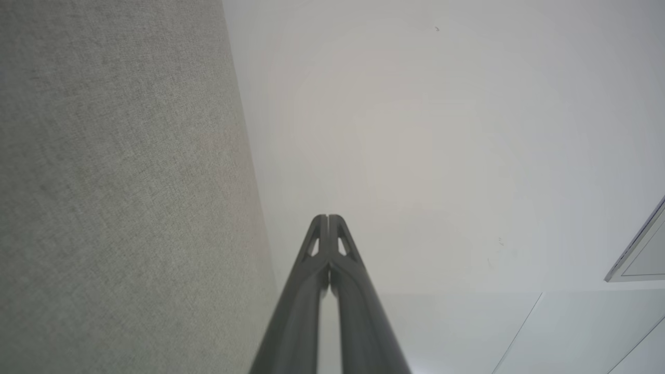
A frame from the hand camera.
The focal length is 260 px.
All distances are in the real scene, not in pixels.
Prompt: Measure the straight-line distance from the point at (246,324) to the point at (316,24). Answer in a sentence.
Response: The point at (316,24) lies at a distance from the point at (246,324) of about 0.521 m.

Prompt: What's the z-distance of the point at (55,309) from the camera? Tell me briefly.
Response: The point at (55,309) sits 0.116 m from the camera.

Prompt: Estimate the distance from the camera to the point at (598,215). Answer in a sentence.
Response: In this image, the depth of the point at (598,215) is roughly 0.549 m.

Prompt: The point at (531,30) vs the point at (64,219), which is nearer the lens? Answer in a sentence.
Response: Measured from the camera, the closer of the point at (531,30) and the point at (64,219) is the point at (64,219).

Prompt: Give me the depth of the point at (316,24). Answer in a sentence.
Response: Seen from the camera, the point at (316,24) lies at a depth of 0.476 m.

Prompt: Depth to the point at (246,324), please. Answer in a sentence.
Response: In this image, the depth of the point at (246,324) is roughly 0.346 m.

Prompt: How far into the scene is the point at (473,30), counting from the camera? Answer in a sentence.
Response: The camera is separated from the point at (473,30) by 0.432 m.

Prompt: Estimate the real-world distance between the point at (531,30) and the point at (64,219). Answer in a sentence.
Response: Taking depth into account, the point at (531,30) and the point at (64,219) are 0.616 m apart.

